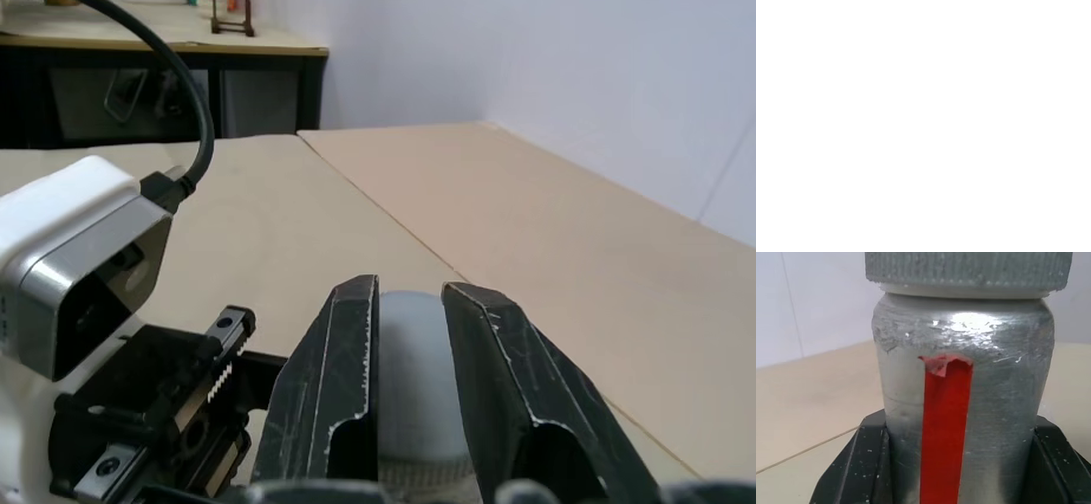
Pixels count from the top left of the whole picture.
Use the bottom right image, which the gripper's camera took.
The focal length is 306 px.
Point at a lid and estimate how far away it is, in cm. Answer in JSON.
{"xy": [968, 262], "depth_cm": 5.6}
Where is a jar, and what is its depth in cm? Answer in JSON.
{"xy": [961, 437], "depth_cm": 6.4}
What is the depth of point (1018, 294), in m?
0.060
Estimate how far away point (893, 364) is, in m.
0.067
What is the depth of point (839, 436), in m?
0.320
